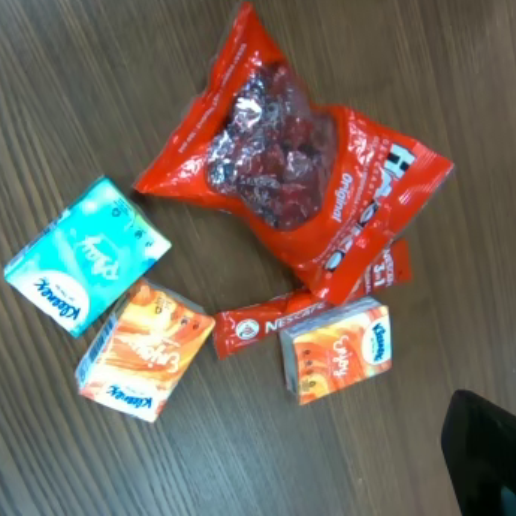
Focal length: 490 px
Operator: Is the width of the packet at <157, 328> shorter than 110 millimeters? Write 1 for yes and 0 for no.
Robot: 1
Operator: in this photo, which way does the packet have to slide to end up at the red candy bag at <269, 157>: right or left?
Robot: right
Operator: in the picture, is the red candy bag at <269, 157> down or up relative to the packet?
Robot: up
